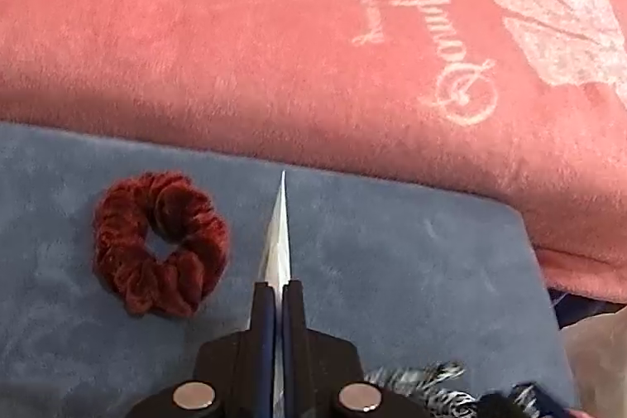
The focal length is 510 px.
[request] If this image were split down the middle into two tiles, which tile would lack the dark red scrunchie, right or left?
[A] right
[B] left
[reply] A
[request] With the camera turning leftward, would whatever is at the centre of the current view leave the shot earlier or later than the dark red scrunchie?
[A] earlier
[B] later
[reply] A
